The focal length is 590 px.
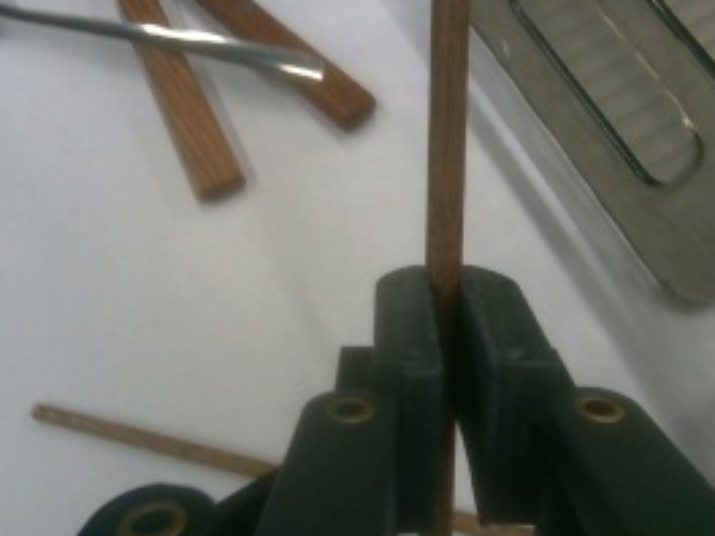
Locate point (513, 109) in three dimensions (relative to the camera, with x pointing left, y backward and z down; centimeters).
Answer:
(-5.7, -21.3, -5.8)

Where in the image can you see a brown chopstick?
(445, 112)

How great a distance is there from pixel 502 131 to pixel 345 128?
5.7 cm

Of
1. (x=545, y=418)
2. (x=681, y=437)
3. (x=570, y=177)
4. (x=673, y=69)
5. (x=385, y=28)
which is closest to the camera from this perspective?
(x=545, y=418)

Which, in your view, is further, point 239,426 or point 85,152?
point 85,152

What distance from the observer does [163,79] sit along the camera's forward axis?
215mm

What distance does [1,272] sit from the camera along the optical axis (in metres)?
0.207

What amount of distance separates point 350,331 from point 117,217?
3.62 inches

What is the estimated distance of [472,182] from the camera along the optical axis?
0.674ft

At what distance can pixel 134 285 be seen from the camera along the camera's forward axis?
20.2 cm

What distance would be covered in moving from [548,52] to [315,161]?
0.086 m

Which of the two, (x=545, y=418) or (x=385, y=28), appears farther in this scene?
(x=385, y=28)

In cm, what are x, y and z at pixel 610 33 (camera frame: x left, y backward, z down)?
(-6.6, -15.1, -6.1)

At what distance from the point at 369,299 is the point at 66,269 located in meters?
0.104

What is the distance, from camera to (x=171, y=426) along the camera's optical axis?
18.7 cm

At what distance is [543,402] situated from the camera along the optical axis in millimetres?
70

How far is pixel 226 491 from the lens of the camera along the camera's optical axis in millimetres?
179

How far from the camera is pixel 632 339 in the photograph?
18.4 cm
